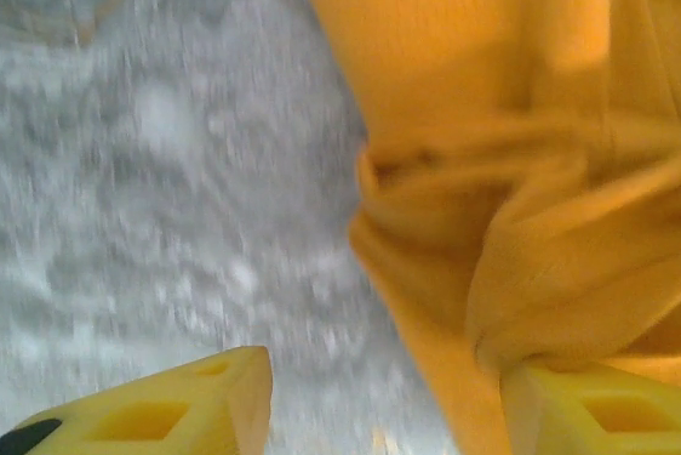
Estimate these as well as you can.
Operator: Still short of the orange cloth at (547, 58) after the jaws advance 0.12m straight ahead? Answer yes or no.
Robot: no
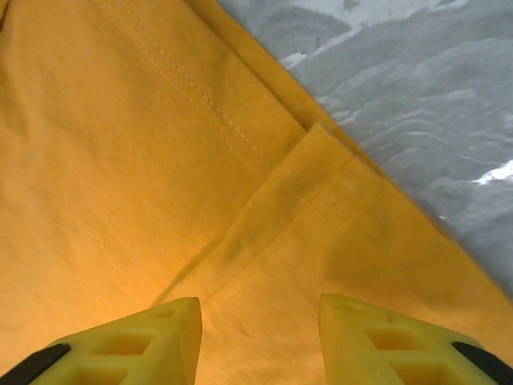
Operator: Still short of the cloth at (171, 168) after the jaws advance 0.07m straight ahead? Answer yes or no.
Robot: no
